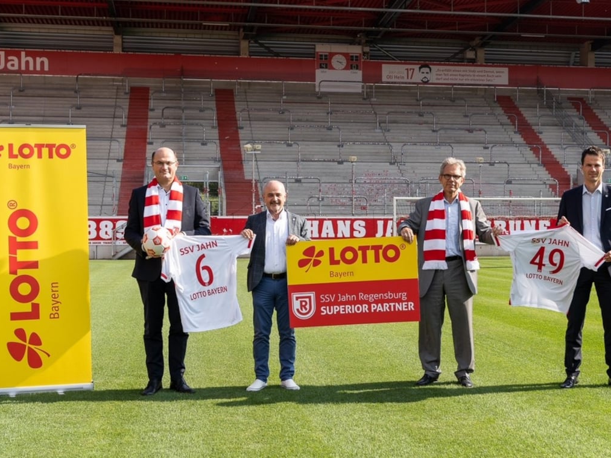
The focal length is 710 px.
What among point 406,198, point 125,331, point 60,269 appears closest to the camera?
point 60,269

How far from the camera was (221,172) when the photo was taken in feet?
85.7

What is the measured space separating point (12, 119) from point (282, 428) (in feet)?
91.9

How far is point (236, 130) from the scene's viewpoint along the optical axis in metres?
30.1

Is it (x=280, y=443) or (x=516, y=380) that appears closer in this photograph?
(x=280, y=443)

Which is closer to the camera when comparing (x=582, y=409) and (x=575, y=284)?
(x=582, y=409)

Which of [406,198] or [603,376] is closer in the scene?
[603,376]

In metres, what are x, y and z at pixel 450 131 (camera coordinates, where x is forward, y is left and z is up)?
(31.41, -6.43, 4.33)

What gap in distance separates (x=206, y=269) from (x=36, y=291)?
143cm

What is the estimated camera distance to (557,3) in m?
29.9

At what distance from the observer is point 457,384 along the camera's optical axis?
6.05 metres

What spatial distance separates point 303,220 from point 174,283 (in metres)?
1.30

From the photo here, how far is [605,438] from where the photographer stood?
451 centimetres

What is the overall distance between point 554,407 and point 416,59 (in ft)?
103

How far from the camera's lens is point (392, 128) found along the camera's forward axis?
3142 centimetres

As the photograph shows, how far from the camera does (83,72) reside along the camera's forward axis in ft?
103

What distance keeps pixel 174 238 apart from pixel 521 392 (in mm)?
3140

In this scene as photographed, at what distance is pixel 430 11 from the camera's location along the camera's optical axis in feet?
90.2

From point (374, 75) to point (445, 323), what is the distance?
2467 centimetres

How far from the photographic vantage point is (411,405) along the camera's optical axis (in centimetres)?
538

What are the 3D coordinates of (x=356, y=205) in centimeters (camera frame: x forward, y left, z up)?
(2547, -183, 84)

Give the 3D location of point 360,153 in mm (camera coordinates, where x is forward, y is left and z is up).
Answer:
(29346, -2281, 3121)

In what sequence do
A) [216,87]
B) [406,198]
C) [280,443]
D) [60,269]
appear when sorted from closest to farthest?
[280,443] < [60,269] < [406,198] < [216,87]
